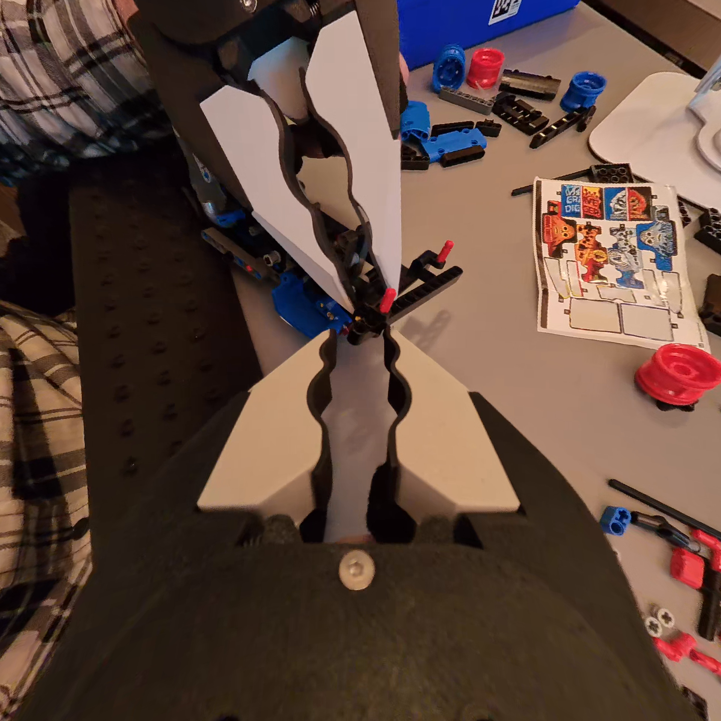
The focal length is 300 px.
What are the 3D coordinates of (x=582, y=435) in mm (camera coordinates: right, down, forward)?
(132, 45, 179)

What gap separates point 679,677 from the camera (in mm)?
138

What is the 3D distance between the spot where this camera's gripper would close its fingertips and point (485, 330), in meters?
0.101

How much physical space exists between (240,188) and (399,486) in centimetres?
12.9

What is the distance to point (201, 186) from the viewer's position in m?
0.174

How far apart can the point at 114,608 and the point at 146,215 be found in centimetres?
25.8

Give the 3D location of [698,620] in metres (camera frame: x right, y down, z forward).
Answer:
(0.162, 0.125, 0.145)

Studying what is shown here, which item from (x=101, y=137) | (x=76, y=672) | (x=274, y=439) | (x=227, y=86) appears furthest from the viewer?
(x=101, y=137)

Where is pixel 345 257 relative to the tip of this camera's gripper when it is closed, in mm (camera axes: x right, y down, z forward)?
(-9, -40, 10)

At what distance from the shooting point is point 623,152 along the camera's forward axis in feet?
0.874

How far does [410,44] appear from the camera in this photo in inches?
11.73

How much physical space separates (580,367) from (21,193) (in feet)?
1.835

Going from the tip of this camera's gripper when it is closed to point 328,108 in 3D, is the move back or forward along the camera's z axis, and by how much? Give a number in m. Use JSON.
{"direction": "back", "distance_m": 0.037}

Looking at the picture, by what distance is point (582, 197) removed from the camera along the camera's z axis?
246 millimetres

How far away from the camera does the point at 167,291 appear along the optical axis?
199 millimetres

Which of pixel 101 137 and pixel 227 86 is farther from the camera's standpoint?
pixel 101 137

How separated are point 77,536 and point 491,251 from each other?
322 millimetres

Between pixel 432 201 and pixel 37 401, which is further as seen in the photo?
pixel 432 201

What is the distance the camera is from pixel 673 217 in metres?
0.231

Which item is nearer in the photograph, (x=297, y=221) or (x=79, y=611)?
(x=79, y=611)

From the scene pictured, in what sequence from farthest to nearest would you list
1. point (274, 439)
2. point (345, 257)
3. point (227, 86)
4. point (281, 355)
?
point (281, 355) → point (345, 257) → point (227, 86) → point (274, 439)

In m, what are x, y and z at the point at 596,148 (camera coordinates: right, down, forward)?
(0.210, -0.188, 0.269)

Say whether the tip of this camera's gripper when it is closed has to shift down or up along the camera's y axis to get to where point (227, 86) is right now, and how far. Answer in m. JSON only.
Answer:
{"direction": "up", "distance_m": 0.088}

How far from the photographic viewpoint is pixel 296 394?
9.2 cm

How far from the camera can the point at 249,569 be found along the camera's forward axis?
49mm

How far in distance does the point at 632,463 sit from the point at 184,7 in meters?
0.289

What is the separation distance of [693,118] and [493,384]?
339 mm
